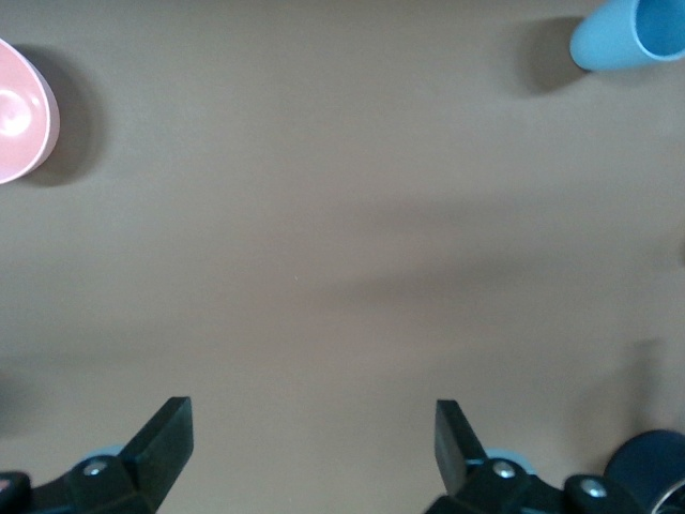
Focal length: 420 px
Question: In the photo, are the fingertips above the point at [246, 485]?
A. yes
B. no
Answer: A

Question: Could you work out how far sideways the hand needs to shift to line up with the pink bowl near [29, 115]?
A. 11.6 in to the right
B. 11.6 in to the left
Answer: B

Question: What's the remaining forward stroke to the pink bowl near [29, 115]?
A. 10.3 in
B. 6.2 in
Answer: A

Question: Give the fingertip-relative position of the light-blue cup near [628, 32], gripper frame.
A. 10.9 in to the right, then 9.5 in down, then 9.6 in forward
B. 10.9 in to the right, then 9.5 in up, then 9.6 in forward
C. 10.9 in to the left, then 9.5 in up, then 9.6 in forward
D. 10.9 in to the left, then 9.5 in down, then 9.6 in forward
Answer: B

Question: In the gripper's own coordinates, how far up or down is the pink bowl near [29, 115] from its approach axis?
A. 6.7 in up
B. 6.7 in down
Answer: A

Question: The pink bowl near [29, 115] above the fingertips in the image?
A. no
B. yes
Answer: B

